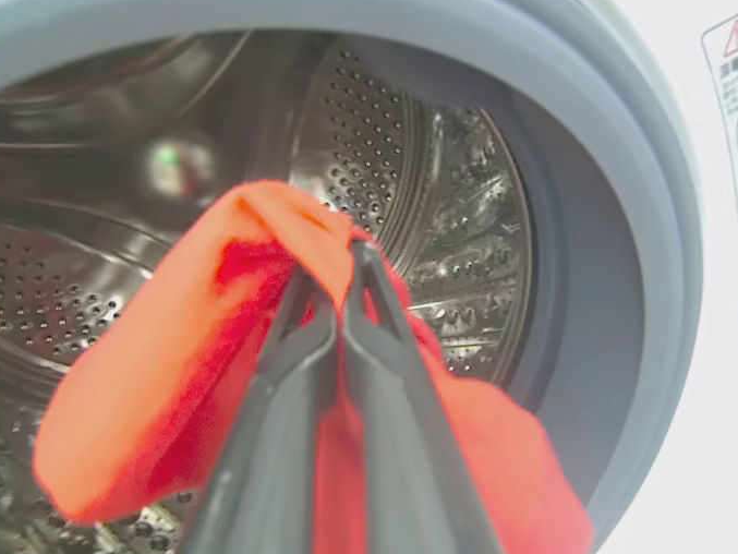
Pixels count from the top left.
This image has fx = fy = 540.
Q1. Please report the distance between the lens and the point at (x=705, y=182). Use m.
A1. around 0.183 m

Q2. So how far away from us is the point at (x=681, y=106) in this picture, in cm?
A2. around 16.3 cm

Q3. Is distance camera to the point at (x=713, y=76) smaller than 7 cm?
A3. nope

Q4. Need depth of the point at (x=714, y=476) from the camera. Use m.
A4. around 0.276 m

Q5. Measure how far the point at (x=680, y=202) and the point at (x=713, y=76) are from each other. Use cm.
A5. around 4.2 cm

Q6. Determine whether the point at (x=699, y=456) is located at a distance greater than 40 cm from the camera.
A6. nope

